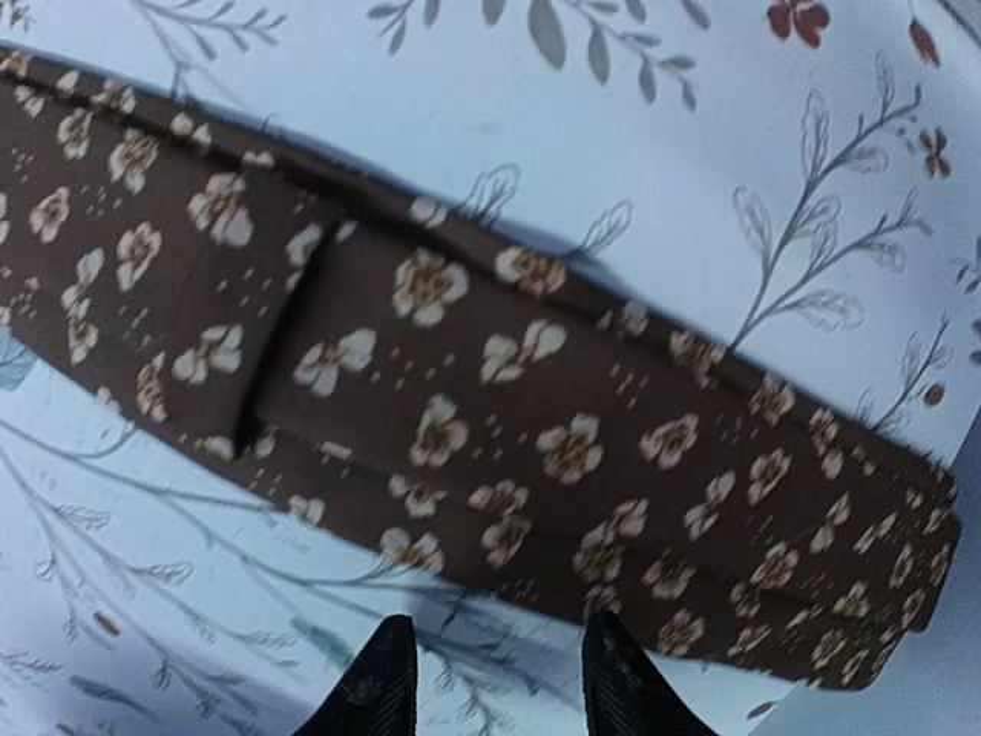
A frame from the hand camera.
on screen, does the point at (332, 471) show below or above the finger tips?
above

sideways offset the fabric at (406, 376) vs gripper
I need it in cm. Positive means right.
-1.5

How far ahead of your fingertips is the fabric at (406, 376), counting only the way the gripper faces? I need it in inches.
0.4

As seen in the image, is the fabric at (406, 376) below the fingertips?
no

